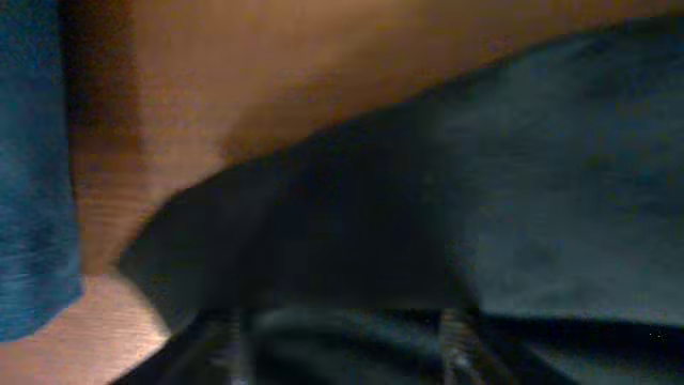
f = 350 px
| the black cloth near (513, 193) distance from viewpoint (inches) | 4.4 |
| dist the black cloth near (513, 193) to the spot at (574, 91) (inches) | 1.3 |
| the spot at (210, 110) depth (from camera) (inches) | 5.0 |
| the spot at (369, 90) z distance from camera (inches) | 4.7 |
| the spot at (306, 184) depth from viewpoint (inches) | 4.7 |
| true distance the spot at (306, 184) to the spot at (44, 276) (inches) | 3.6 |
